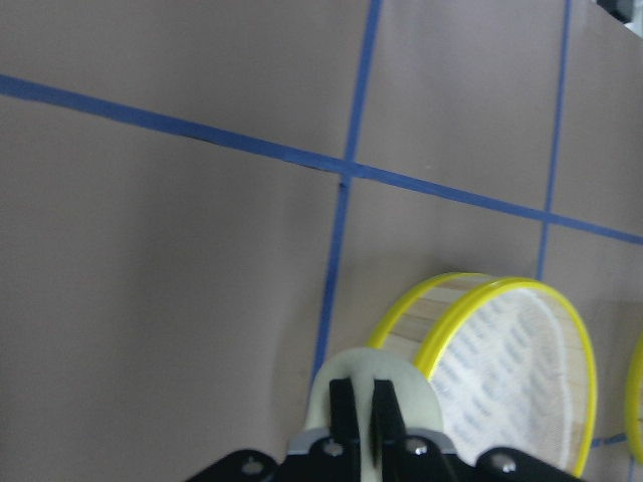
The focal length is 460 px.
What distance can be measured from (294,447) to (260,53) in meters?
0.253

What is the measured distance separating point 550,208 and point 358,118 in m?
0.245

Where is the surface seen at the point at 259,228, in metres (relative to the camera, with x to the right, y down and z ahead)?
(-0.043, -0.008, 0.302)

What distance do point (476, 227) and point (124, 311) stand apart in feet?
0.959

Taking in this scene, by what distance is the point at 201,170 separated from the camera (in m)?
0.280

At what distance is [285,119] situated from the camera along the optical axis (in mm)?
308

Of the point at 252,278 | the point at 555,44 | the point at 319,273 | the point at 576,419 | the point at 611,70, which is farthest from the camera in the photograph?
the point at 611,70

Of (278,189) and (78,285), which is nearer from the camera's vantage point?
(78,285)

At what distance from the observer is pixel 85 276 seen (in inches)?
9.85

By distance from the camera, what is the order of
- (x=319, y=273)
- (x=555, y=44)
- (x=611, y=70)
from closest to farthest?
(x=319, y=273) → (x=555, y=44) → (x=611, y=70)

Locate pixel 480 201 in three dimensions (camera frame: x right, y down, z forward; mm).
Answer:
(137, -34, 411)

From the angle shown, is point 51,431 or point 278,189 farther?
point 278,189

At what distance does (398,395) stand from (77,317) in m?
0.184

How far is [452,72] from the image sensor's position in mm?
386

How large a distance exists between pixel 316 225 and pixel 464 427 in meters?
0.206

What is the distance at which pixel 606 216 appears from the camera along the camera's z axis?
521 millimetres

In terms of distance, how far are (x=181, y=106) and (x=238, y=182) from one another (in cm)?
5.5

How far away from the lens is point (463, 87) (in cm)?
39.4

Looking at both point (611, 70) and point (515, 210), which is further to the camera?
point (611, 70)

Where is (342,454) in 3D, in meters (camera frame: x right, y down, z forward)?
(0.004, 0.051, 0.110)

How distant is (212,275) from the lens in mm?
287

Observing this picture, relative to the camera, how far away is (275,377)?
0.312 metres

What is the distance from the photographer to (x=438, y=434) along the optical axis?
11.6cm
